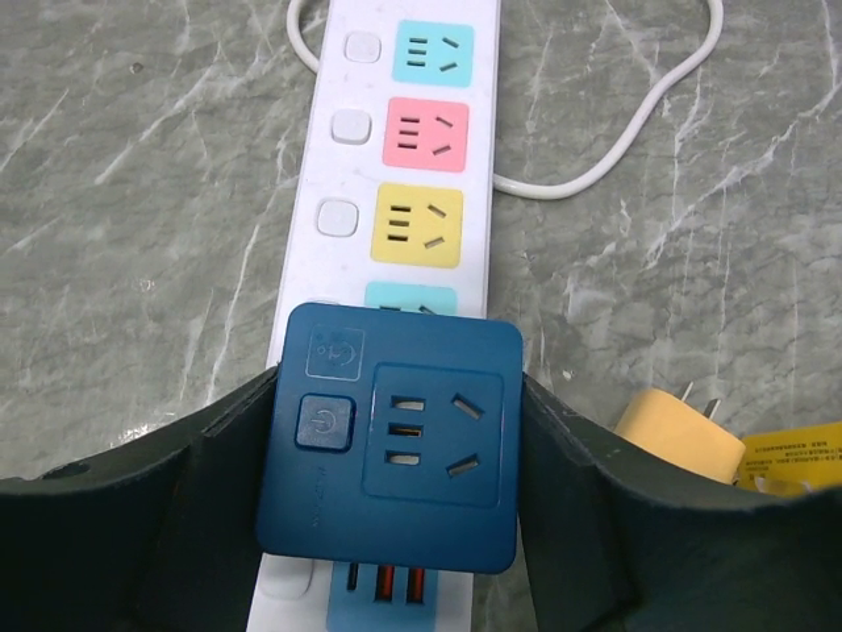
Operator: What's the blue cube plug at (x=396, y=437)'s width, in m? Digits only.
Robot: 0.057
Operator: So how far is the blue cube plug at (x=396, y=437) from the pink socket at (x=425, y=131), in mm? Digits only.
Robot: 136
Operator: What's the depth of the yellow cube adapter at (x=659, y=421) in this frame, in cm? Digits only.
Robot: 19.0
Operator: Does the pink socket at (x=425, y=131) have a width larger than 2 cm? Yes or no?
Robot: Yes
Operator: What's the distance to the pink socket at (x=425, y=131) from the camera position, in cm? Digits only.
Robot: 20.7
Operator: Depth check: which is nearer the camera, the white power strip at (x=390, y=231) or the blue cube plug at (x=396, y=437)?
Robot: blue cube plug
